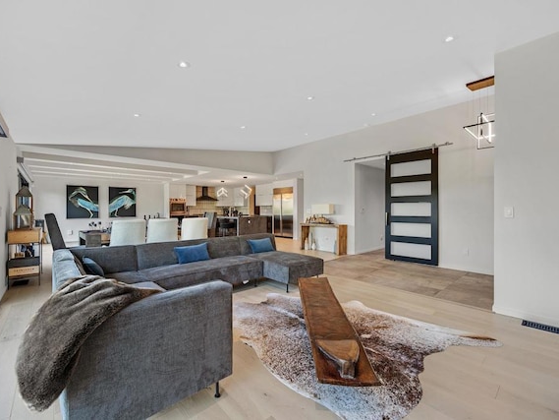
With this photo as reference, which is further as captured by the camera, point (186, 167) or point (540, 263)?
point (186, 167)

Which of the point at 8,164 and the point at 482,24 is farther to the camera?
the point at 8,164

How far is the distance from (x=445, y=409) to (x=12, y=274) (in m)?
5.48

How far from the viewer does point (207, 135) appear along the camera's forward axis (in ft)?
19.1

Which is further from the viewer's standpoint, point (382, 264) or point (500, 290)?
point (382, 264)

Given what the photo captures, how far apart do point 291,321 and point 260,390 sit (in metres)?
1.08

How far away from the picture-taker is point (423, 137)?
577 cm

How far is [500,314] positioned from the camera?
324 centimetres

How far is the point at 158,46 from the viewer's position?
254 centimetres

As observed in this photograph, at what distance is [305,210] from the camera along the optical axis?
8165 millimetres

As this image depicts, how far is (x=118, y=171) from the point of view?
7983mm

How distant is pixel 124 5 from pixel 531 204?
14.1ft

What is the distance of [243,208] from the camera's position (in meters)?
13.6

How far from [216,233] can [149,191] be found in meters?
3.62

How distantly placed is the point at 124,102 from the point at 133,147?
2884mm

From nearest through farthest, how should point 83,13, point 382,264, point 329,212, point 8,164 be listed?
point 83,13
point 8,164
point 382,264
point 329,212

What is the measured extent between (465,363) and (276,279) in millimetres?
2314

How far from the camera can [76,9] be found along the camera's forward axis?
1919 mm

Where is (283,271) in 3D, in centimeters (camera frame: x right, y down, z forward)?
(5, 88, 389)

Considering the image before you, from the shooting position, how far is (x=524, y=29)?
2.86 meters

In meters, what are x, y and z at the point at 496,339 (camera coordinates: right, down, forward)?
(2.01, 1.21, 2.62)

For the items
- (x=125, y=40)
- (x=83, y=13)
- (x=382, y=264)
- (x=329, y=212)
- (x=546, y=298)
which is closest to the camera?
(x=83, y=13)

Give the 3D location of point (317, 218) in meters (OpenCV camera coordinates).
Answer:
(1.04, 0.25, 7.61)
